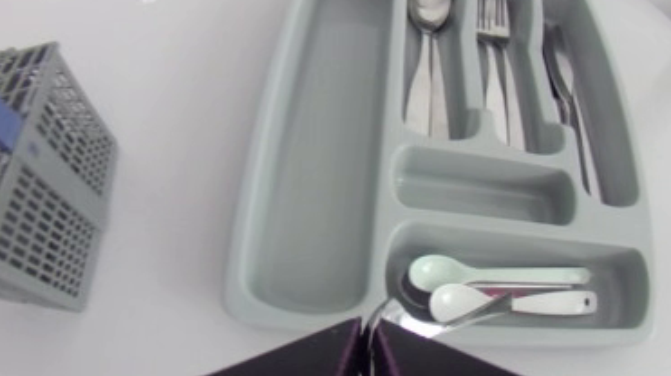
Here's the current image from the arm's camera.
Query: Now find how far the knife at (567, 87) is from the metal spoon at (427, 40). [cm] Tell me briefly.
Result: Approximately 14.0 cm.
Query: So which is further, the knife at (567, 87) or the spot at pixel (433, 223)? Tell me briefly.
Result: That's the knife at (567, 87).
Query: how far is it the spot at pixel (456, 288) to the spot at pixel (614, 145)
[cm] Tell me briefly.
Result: Estimated: 18.3 cm.
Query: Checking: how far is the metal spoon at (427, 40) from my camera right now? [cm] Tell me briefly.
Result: It's about 35.2 cm away.
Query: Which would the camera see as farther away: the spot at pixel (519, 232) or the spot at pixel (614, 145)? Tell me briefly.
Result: The spot at pixel (614, 145) sits farther back.
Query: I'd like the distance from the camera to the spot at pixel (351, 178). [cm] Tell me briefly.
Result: Around 29.3 cm.
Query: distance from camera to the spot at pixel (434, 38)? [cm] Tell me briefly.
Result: Roughly 35.6 cm.
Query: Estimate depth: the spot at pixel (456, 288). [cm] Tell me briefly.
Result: I'd estimate 24.4 cm.
